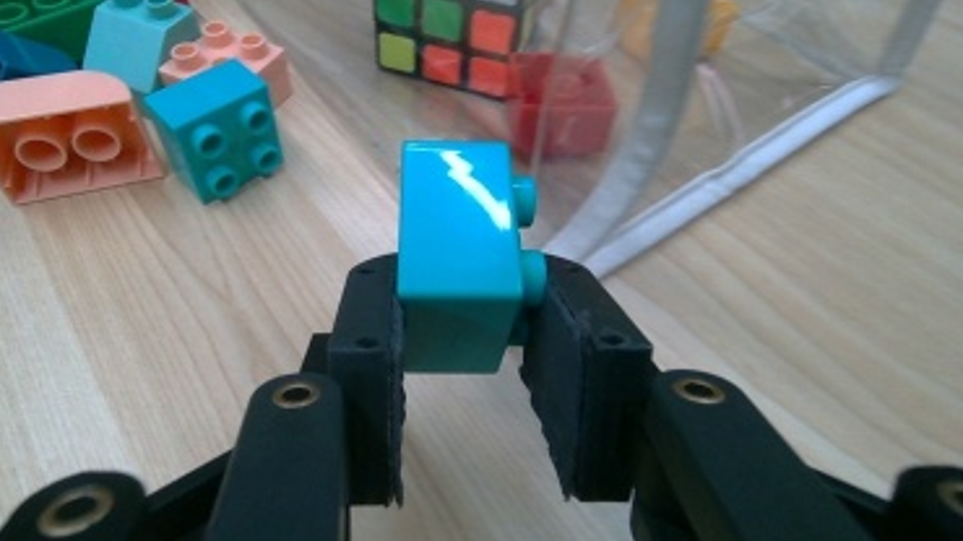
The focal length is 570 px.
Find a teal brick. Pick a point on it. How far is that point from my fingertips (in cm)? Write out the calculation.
Where the fingertips would meet: pixel (463, 293), depth ≈ 11.2 cm
Teal brick: pixel (456, 253), depth ≈ 7.8 cm
Ahead = object depth - fingertip depth = 7.8 - 11.2 = -3.4 cm
Right of the fingertips ≈ -0.4 cm
Down from the fingertips ≈ -0.7 cm
Distance = √(ahead² + right² + down²) = √((-3.4)² + (-0.4)² + (-0.7)²) = 3.5 cm
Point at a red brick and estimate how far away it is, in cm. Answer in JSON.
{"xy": [566, 105], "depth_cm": 18.2}
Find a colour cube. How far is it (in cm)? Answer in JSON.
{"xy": [459, 14], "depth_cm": 19.5}
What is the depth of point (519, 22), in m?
0.190
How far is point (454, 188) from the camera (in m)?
0.082
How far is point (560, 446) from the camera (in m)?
0.079
